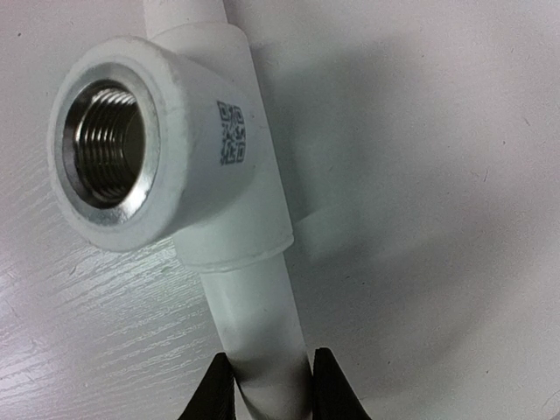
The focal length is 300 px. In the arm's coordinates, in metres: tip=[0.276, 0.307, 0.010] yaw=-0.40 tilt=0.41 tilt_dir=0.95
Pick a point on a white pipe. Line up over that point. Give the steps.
White pipe: pixel (258, 324)
Where the gripper would land: (280, 361)
Offset right in the image ≈ -0.007 m
Offset up in the image ≈ 0.021 m
Image right, in the arm's axes = (cos(yaw), sin(yaw)) = (cos(-0.40), sin(-0.40)) = (0.921, -0.389)
Image up, in the arm's axes = (-sin(yaw), cos(yaw)) = (0.389, 0.921)
Move = offset right × image right + offset up × image up = -0.007 × (0.921, -0.389) + 0.021 × (0.389, 0.921) = (0.002, 0.022) m
Target = tip + move = (0.276, 0.307) + (0.002, 0.022) = (0.278, 0.329) m
Distance to move = √(0.002² + 0.022²) = 0.022 m
Lined up to begin with (within 0.02 m)? 0.022 ≥ 0.02, so no
